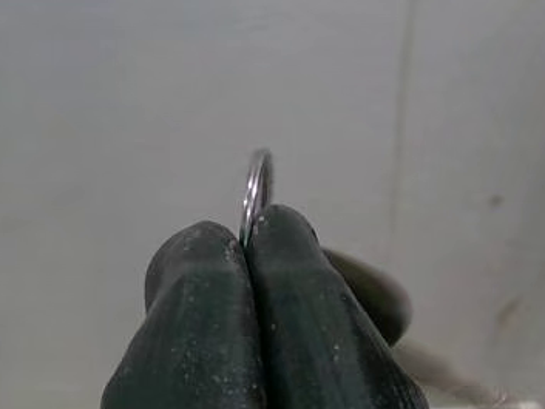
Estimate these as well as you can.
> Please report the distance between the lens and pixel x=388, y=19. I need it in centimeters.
69.4
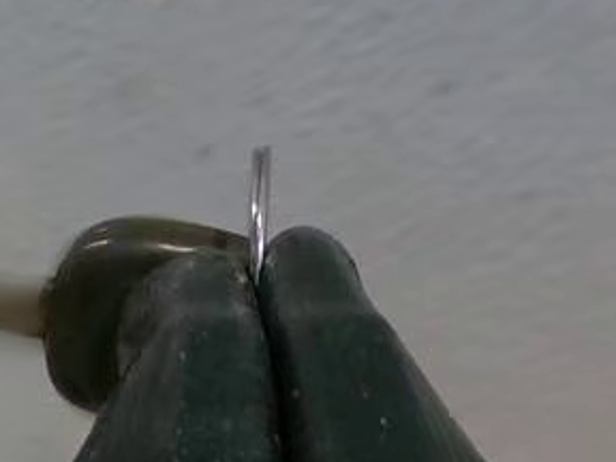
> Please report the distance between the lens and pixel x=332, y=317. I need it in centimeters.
7.7
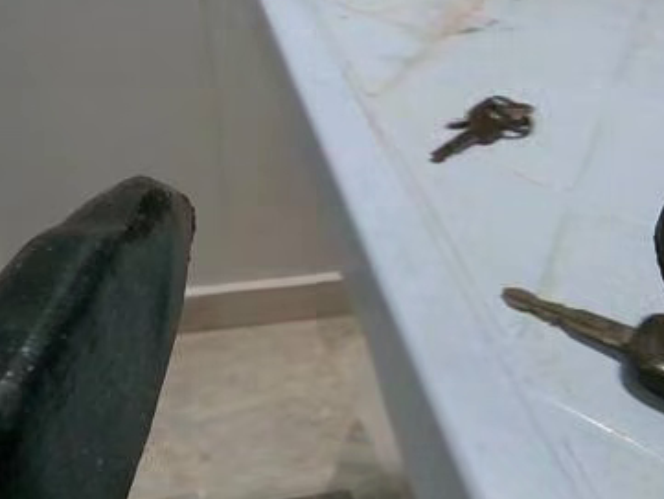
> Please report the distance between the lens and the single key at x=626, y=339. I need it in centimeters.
24.6
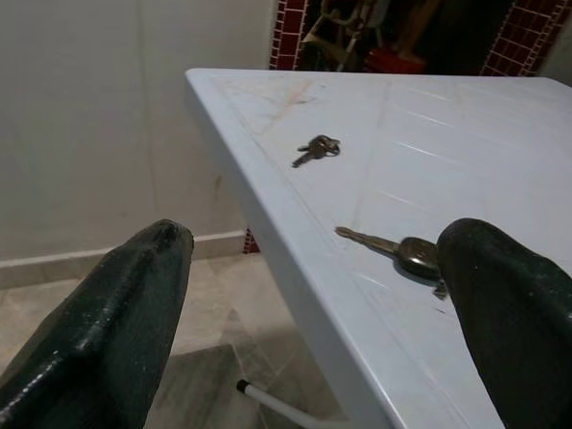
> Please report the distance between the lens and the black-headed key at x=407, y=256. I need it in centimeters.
25.9
